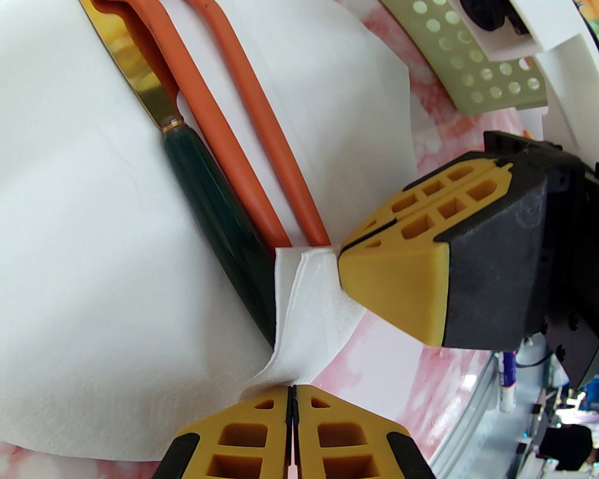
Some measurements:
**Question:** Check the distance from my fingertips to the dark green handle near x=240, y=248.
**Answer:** about 1.8 inches

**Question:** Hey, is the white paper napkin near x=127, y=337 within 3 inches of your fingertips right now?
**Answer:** yes

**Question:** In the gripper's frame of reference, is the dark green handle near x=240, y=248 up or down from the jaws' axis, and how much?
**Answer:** up 1.7 inches

